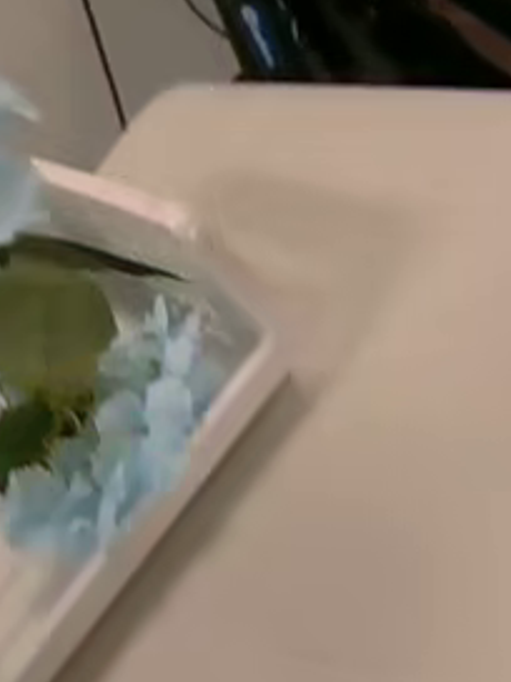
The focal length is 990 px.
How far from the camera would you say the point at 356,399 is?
558 millimetres

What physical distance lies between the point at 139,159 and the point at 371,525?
0.535m

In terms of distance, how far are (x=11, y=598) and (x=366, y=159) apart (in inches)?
14.99

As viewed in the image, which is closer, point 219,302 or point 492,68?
point 219,302

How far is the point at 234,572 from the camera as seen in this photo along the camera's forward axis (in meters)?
0.536

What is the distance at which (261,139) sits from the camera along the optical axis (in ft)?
2.641

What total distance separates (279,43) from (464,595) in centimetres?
65.8

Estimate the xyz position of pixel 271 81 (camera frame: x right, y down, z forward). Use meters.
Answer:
(0.013, -0.239, 0.977)

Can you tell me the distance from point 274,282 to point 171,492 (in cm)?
18.2

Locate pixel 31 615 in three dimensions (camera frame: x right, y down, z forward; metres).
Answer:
(-0.147, 0.180, 0.622)

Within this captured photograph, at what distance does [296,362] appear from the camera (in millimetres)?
612

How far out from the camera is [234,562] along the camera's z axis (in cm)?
54.0

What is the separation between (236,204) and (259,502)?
285 mm

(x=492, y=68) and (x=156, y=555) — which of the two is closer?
(x=156, y=555)

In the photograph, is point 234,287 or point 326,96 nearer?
point 234,287

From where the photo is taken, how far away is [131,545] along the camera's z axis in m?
0.552

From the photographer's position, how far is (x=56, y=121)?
2401mm

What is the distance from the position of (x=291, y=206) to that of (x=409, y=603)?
343 millimetres

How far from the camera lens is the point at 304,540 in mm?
519

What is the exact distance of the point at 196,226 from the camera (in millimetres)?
556

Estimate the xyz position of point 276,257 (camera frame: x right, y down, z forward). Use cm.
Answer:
(1.3, -5.5, 69.2)
